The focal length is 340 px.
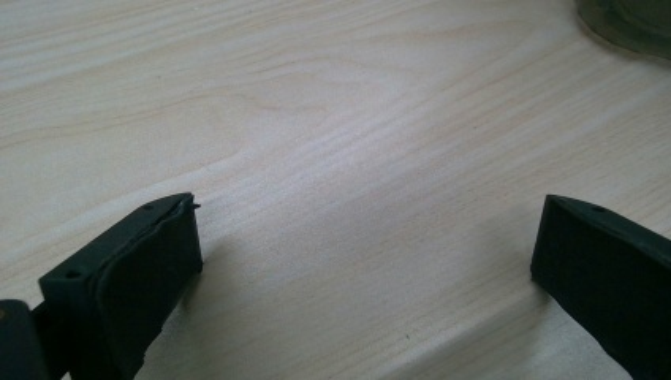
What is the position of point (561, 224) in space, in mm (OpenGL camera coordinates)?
(51, -8, -76)

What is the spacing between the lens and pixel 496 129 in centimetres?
11.8

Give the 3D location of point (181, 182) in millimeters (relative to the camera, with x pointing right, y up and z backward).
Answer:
(-49, 2, -109)

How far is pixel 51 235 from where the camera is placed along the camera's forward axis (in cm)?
10.2

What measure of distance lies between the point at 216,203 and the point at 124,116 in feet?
0.164

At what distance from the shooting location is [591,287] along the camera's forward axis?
0.230ft

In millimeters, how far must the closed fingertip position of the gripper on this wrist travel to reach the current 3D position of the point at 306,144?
29

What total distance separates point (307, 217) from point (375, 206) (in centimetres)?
2.1

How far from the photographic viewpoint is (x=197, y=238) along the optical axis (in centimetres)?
8.4

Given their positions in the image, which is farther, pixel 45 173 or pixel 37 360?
pixel 45 173

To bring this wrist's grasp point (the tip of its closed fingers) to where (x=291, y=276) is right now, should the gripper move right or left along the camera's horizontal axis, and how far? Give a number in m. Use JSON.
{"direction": "left", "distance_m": 0.023}

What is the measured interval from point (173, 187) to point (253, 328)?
0.168ft

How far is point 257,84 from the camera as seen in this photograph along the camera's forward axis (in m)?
0.126

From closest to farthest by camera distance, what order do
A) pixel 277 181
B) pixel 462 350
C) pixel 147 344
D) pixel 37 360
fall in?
pixel 37 360
pixel 147 344
pixel 462 350
pixel 277 181

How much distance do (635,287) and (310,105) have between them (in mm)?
99

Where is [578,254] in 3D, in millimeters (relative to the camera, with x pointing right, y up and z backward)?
(52, -14, -72)

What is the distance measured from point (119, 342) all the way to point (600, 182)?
0.447 feet

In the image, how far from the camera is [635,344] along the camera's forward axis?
63 millimetres

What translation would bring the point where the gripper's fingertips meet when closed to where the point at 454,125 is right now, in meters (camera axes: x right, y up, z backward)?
(0.031, 0.029, -0.006)

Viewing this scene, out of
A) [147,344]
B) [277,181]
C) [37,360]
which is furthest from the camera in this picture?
[277,181]

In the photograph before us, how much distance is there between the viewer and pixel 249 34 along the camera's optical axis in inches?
5.39

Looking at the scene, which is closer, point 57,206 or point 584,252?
point 584,252

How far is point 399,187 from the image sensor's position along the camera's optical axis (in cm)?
10.8

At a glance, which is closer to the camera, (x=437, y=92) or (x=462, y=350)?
(x=462, y=350)

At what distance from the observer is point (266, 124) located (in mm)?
118

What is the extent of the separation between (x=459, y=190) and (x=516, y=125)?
35mm

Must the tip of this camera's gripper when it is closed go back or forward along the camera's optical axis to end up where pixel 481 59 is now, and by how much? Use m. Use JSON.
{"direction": "forward", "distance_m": 0.019}
